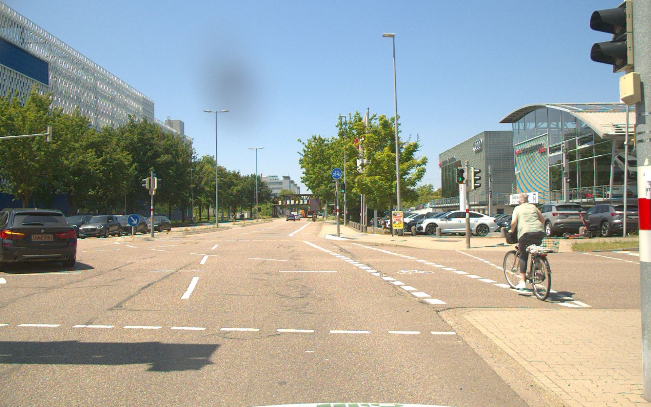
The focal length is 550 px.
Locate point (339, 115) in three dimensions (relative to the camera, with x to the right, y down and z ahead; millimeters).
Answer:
(1079, -9556, 64459)

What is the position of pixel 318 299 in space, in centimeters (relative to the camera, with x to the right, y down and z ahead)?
(-21, 158, 908)

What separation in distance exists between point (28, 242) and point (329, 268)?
23.2 feet

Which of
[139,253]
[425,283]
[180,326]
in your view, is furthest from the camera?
[139,253]

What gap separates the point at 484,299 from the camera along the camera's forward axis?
29.6 ft

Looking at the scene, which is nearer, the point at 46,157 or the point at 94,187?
the point at 46,157

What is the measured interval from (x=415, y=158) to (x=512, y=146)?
45528 millimetres

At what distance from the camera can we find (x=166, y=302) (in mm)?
8771

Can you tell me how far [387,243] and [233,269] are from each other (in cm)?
1122

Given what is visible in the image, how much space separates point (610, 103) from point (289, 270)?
1863 inches

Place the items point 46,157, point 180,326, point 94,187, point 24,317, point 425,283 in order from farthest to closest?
point 94,187 > point 46,157 > point 425,283 > point 24,317 > point 180,326

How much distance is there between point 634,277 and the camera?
1175 centimetres

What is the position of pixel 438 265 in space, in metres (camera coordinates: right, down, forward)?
(2.80, 1.63, 14.24)

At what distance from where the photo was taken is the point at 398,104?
94.9ft

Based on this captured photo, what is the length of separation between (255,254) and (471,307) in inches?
428

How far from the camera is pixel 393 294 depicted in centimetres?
960

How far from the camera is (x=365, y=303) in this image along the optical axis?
8.80m

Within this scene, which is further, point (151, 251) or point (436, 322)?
point (151, 251)

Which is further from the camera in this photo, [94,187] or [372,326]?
[94,187]

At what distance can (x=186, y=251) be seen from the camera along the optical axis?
20072mm

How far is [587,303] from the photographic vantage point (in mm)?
8824

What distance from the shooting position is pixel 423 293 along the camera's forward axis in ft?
31.9

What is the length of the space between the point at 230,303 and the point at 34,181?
173 ft
